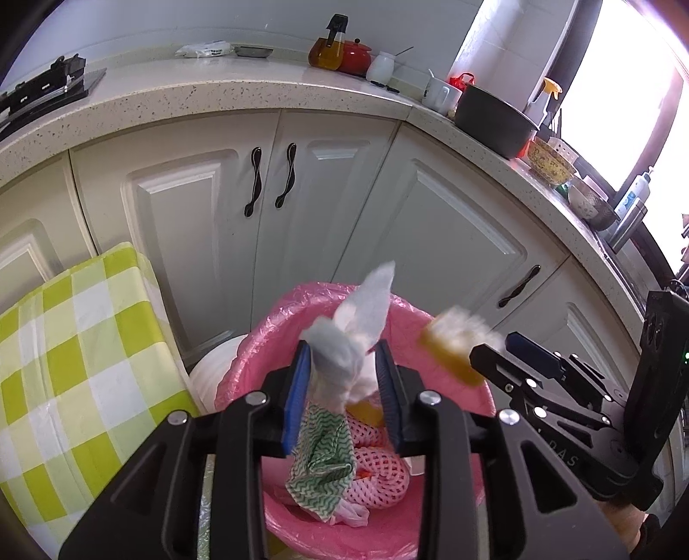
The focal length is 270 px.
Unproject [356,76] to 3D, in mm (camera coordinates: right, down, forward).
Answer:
(39, -628, 623)

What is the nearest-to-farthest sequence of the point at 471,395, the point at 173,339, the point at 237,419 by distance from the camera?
the point at 237,419
the point at 471,395
the point at 173,339

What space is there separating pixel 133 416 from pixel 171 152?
0.961ft

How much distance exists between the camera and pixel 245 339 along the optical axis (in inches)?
7.31

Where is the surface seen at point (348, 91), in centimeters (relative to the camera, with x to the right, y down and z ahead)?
(0.7, -28.9, 32.3)

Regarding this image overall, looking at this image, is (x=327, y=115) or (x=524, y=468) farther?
(x=327, y=115)

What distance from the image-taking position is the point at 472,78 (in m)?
0.53

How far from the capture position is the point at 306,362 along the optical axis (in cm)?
11.0

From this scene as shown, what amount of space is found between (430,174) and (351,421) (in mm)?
484

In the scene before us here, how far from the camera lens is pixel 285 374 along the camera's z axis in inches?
3.71

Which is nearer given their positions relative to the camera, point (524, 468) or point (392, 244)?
point (524, 468)

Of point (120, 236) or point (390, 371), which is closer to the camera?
point (390, 371)

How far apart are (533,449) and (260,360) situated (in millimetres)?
188

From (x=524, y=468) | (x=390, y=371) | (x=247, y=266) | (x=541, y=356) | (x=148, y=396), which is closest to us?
(x=524, y=468)

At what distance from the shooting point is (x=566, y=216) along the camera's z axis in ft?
1.06

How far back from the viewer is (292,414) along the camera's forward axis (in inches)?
2.94

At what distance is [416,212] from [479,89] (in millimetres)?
313

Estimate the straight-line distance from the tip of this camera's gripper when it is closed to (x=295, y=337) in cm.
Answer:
11.4

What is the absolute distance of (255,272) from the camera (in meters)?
0.57

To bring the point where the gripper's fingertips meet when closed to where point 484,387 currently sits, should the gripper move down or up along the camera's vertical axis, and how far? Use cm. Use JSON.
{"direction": "down", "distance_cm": 6.5}

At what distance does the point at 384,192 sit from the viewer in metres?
0.61

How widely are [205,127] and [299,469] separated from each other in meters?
0.39

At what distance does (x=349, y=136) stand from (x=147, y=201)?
14.29 inches

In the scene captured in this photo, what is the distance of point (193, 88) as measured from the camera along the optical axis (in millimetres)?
184

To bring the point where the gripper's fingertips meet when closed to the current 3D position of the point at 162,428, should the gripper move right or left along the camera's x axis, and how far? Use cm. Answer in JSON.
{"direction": "left", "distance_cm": 5.3}

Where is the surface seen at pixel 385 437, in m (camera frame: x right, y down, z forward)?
(0.051, 0.186, 0.283)

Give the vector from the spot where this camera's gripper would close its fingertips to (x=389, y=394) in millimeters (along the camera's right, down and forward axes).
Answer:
(17, 5, -42)
